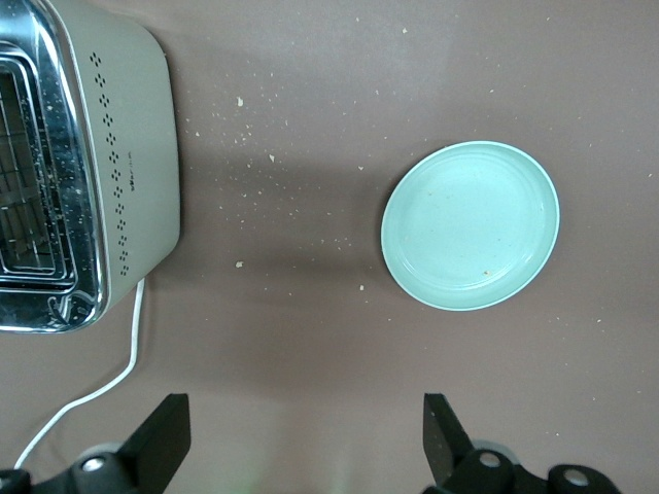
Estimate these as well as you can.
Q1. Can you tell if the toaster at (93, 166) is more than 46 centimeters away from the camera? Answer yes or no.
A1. No

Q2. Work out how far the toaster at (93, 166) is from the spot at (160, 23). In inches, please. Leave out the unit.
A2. 8.1

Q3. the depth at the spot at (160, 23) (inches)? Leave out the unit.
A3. 15.4

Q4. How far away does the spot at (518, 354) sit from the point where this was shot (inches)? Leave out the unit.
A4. 21.0

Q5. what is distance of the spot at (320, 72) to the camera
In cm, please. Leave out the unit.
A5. 40.8

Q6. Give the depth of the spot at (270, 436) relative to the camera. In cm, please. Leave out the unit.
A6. 58.5

